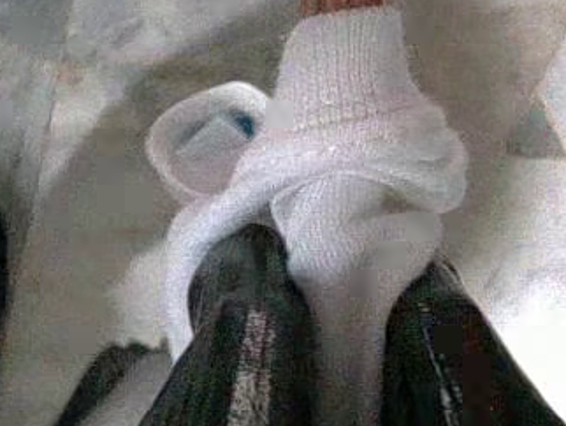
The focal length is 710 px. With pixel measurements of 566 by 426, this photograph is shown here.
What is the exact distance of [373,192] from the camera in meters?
0.081

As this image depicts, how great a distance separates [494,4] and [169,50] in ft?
0.964

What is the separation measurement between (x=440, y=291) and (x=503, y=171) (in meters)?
0.621

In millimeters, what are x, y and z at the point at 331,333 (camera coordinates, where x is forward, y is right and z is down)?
(74, 5, 12)

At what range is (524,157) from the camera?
66.6 cm

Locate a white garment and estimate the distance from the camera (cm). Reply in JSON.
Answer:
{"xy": [331, 162], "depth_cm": 8.2}

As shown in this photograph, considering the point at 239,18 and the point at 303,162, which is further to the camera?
the point at 239,18

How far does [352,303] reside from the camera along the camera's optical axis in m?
0.075

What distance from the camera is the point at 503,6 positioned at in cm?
65.4

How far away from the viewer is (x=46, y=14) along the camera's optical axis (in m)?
0.623

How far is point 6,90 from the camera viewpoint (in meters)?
0.624

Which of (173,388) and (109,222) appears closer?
(173,388)

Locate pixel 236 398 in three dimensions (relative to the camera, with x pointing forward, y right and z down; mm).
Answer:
(62, -4, 16)

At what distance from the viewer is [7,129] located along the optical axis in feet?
2.052

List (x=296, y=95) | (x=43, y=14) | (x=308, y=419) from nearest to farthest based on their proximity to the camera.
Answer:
(x=308, y=419), (x=296, y=95), (x=43, y=14)

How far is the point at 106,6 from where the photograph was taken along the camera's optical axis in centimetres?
62.5

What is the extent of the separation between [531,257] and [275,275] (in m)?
0.642

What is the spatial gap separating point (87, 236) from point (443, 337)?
0.595m
